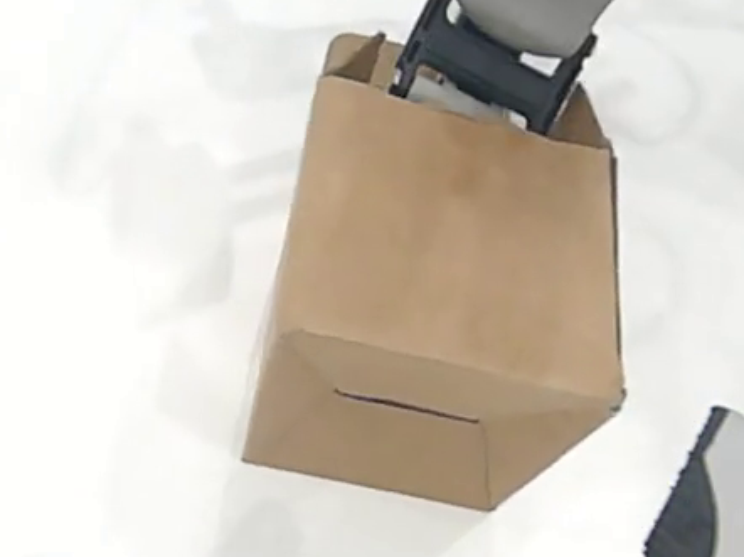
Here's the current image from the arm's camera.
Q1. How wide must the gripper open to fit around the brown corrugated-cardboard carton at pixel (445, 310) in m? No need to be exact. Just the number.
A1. 0.08

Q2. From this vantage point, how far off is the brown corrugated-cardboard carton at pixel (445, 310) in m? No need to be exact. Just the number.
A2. 0.19

